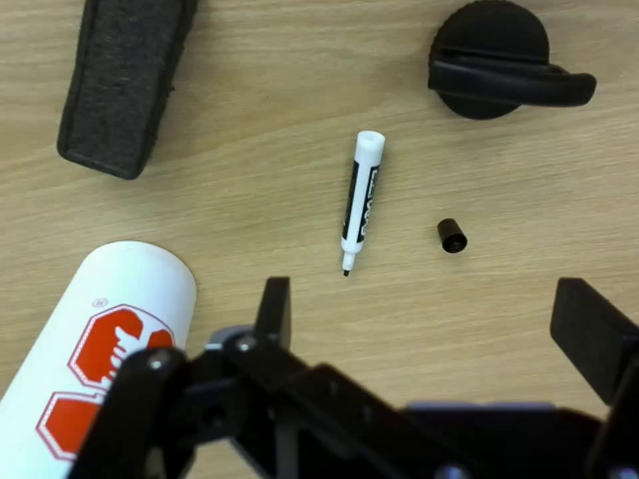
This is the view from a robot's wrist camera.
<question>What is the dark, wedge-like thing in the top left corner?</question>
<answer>A dark block, possibly a whiteboard eraser.</answer>
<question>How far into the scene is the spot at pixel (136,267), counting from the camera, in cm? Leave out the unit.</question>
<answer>34.4</answer>
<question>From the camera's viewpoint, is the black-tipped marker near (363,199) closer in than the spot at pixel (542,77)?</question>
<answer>No</answer>
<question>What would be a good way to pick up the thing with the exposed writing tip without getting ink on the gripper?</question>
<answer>Grip its white barrel, away from the tip.</answer>
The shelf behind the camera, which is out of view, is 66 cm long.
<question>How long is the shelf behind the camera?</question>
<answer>66 cm</answer>
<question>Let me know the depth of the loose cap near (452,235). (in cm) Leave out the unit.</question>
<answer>35.4</answer>
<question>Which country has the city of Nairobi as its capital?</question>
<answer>Nairobi is the capital of Kenya.</answer>
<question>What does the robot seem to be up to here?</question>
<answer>It may be about to pick up the marker or its cap, perhaps to put the cap back on.</answer>
